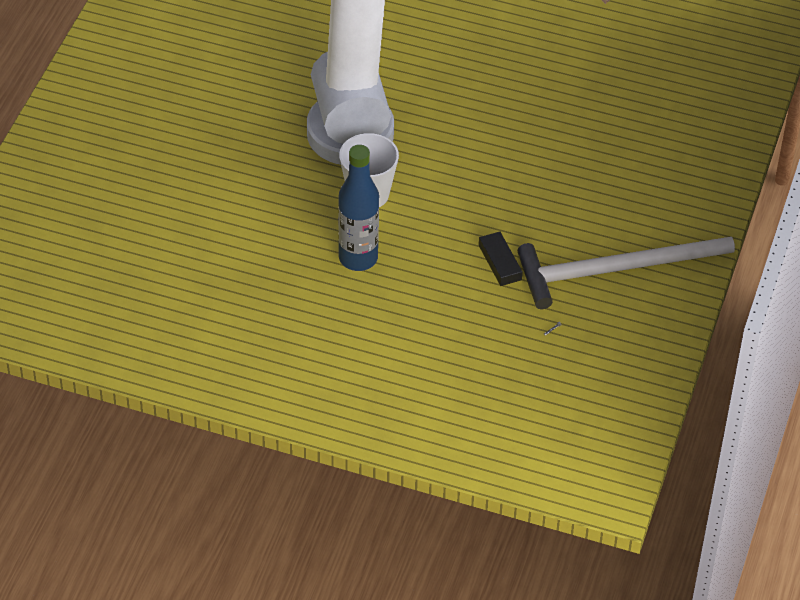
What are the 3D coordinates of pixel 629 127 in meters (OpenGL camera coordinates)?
(0.365, 0.274, -4.129)

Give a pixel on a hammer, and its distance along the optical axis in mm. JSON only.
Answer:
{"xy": [610, 264], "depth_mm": 3915}

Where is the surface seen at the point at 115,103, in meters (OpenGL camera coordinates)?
(-0.454, 0.313, -4.141)

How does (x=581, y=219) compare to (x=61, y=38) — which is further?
(x=61, y=38)

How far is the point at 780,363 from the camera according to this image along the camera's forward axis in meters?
3.930

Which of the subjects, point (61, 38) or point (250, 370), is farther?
point (61, 38)

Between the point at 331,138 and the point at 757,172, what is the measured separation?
0.670 meters

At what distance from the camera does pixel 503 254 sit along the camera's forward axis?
3925mm

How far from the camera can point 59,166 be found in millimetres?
4052

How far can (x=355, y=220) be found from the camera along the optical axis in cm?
383.8

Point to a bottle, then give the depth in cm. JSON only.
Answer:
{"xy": [358, 213], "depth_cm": 382.6}

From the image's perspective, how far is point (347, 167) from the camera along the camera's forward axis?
399.9 centimetres

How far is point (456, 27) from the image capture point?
14.000 feet

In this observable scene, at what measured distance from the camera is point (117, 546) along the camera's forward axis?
15.100 feet

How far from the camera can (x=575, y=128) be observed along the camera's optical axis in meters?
4.126

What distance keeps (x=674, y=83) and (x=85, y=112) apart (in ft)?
3.107

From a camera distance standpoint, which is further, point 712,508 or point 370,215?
point 370,215

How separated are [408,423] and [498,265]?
0.316m

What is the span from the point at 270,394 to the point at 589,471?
0.476 metres
